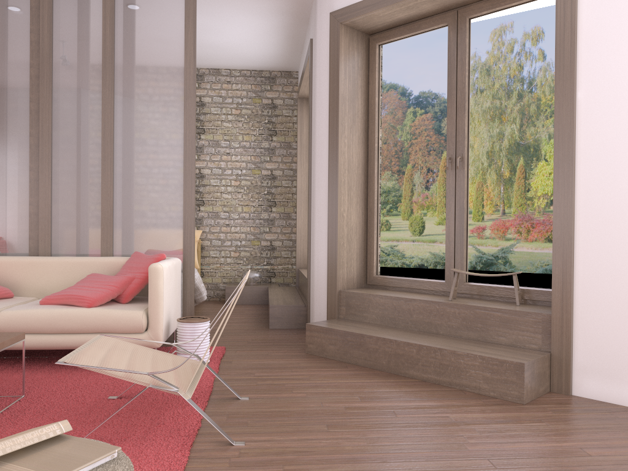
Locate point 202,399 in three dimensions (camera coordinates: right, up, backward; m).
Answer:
(-0.64, -0.94, -3.11)

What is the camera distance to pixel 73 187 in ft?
15.6

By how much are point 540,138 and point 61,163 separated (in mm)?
3903

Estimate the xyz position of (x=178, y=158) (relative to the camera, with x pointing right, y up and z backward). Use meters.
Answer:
(-1.19, 0.68, -4.78)

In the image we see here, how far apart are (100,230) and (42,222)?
491 mm

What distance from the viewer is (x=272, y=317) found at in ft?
17.9

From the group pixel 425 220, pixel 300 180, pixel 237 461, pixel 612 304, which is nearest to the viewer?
pixel 237 461

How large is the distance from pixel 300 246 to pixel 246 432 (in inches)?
185

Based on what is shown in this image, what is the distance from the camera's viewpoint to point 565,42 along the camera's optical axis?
3325 millimetres

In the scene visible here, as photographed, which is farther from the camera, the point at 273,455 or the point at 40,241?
the point at 40,241

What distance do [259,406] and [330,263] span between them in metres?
1.87

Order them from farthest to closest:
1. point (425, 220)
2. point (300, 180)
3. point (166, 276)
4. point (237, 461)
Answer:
point (300, 180) → point (425, 220) → point (166, 276) → point (237, 461)

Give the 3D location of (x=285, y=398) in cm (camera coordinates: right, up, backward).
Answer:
(-17, -96, -321)

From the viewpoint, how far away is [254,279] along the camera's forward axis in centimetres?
737

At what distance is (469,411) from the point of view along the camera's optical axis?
2.99 metres

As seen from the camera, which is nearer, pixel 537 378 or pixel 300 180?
pixel 537 378

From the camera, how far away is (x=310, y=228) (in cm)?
536

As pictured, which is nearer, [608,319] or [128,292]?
[608,319]

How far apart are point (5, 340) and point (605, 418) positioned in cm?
323

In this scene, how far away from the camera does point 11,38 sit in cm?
473

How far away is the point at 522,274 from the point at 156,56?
3528 millimetres

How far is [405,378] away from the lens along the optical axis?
3.66m

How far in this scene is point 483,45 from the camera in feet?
13.6
